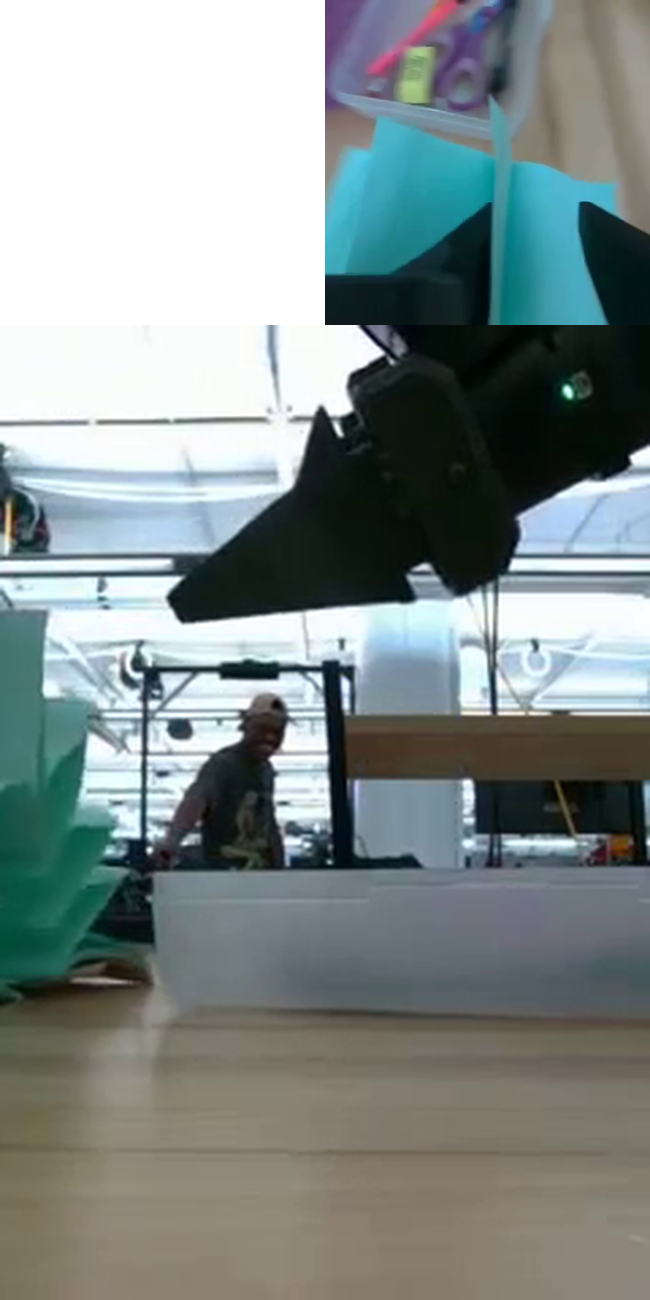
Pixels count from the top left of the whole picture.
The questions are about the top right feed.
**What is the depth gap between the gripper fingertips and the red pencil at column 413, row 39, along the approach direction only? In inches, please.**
6.5 in

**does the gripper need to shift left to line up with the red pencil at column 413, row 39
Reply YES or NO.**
YES

